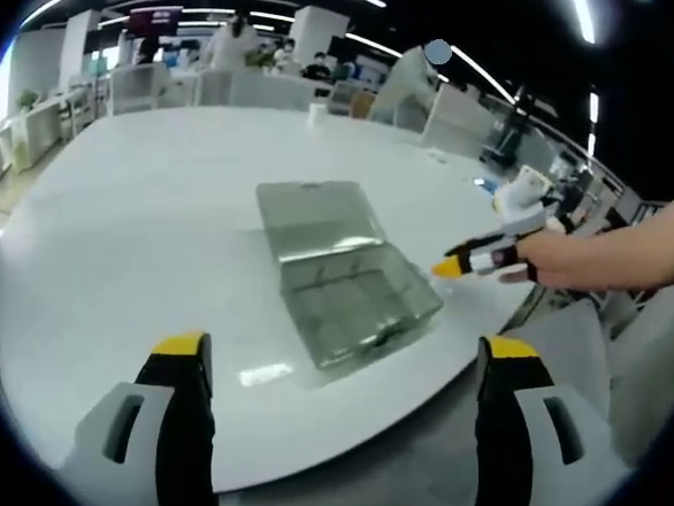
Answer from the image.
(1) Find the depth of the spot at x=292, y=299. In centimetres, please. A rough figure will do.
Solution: 28
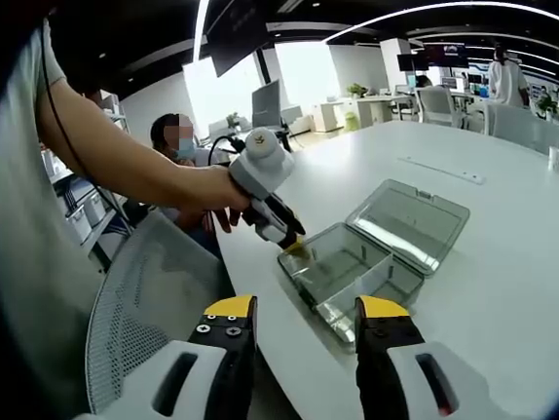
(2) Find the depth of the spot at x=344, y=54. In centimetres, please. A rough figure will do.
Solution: 413
